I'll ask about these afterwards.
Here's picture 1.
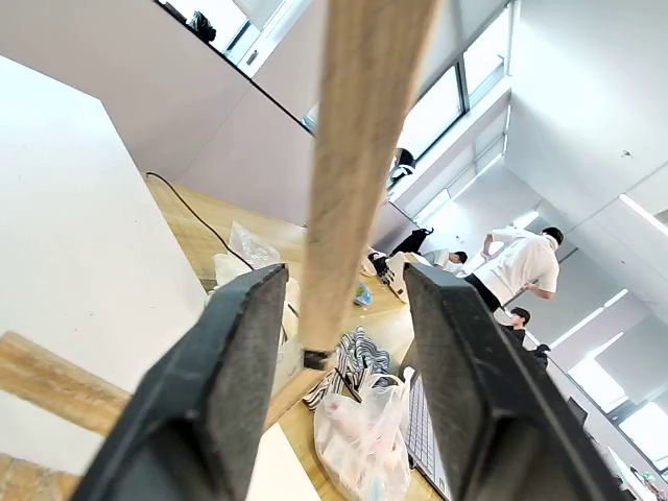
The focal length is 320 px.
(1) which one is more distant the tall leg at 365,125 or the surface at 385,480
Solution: I'd go with the surface at 385,480.
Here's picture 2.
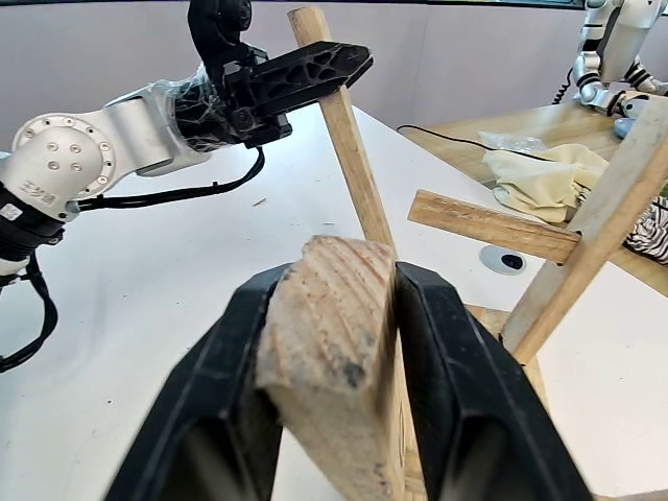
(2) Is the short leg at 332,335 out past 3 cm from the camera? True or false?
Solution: True.
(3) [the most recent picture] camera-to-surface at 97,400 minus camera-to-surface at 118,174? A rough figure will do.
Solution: Approximately 5 cm.
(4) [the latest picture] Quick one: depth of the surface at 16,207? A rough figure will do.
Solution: Approximately 21 cm.
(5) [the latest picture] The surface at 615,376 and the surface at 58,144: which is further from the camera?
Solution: The surface at 615,376 is the more distant one.
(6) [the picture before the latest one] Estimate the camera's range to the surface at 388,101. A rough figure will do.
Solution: Depth: 7 cm.
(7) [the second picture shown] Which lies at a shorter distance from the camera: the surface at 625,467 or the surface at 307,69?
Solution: The surface at 307,69 is the nearer one.
